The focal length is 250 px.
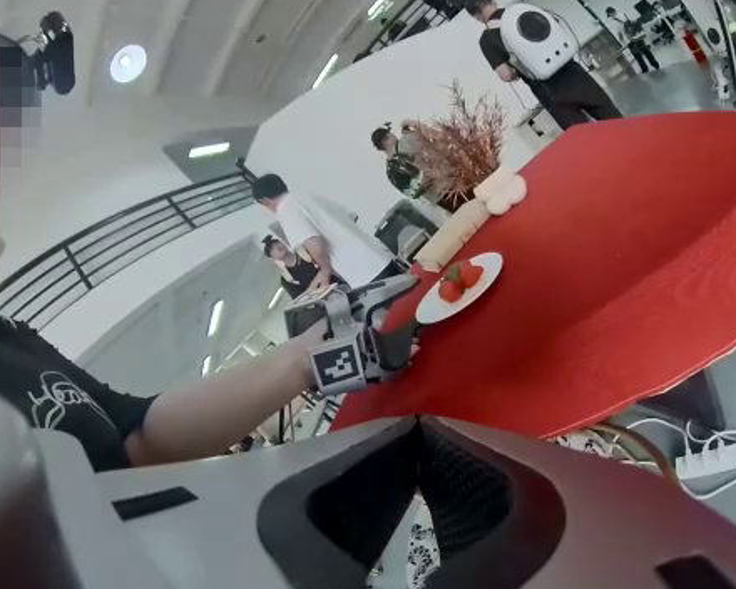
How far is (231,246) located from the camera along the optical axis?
10.430 feet

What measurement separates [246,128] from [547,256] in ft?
19.086

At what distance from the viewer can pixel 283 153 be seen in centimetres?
354.9

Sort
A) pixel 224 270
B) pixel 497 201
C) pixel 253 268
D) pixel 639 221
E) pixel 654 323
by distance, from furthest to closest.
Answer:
pixel 253 268 → pixel 224 270 → pixel 497 201 → pixel 639 221 → pixel 654 323

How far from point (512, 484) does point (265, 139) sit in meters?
4.597

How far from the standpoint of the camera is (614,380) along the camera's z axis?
0.141 m

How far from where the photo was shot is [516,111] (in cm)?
215.0

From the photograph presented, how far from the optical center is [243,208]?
3524 millimetres

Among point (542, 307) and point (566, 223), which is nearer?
point (542, 307)

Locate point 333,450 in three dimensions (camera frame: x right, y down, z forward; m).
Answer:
(-0.013, 0.051, 0.077)

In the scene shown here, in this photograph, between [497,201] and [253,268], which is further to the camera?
[253,268]

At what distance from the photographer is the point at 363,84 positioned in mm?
2689

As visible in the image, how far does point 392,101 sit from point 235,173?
290.1cm

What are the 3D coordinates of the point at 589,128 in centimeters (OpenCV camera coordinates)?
(46.8, -38.1, 36.0)

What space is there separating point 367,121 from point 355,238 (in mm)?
2265

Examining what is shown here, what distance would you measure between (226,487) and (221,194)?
4518mm

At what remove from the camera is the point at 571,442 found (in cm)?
25.7

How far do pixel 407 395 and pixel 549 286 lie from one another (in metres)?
0.201

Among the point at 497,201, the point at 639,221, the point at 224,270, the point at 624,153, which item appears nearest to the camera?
the point at 639,221

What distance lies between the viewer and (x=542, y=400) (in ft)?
0.597

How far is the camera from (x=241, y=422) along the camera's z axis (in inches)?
10.42

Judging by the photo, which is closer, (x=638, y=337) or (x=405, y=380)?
(x=638, y=337)

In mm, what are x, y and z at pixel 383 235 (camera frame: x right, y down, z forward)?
(177, -707, 2962)
